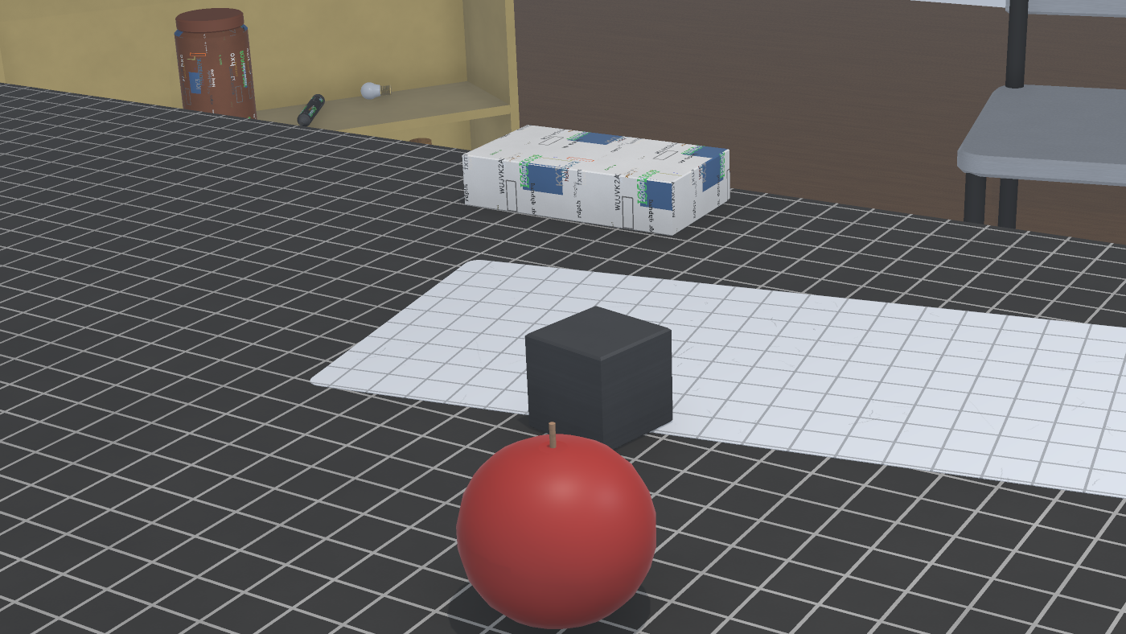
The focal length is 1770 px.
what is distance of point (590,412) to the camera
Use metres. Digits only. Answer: 0.853
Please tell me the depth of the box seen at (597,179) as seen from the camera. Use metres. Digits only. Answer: 1.174
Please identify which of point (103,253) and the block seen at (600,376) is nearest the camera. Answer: block seen at (600,376)
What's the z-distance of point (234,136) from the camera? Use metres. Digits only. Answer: 1.435
